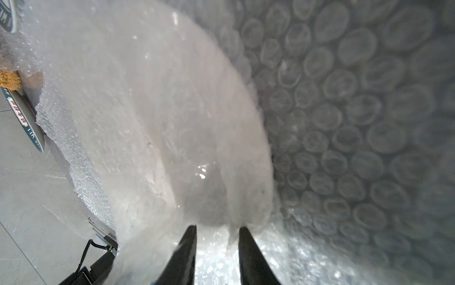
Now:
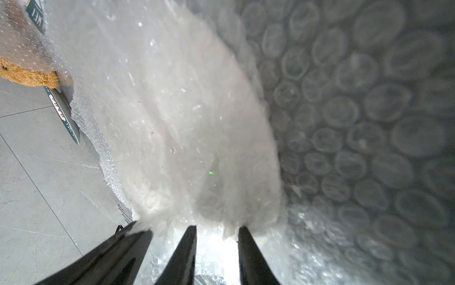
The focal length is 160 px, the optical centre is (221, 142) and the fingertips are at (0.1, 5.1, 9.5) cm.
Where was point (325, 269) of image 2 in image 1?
[311, 260]
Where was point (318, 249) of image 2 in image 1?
[305, 241]
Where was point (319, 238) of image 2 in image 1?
[306, 230]
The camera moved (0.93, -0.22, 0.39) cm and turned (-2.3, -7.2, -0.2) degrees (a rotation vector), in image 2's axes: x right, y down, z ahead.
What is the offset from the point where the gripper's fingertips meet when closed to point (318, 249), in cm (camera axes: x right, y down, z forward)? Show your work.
In image 1: (305, 241)
Lens distortion: small
With the camera's turn undone = (305, 241) rotated by (2.3, 7.2, 0.2) degrees = (330, 240)
Disparity in x = 330 - 318 = 12 px
Pixels from centre = 330 - 221 = 109 px
Depth = (focal length * move right - pixels from centre * move ahead) / disparity = (160 * 0.93 - 109 * 0.39) / 12 = (148.8 - 42.51) / 12 = 106.29 / 12 = 8.9 cm
Right of the camera ~ 5.4 cm
Down from the camera ~ 5.5 cm
From the fingertips = (right, down, depth) - fingertips = (5.4, 5.5, 8.9) - (0.1, 5.1, 9.5) = (5.3, 0.4, -0.6) cm
Between the fingers? no
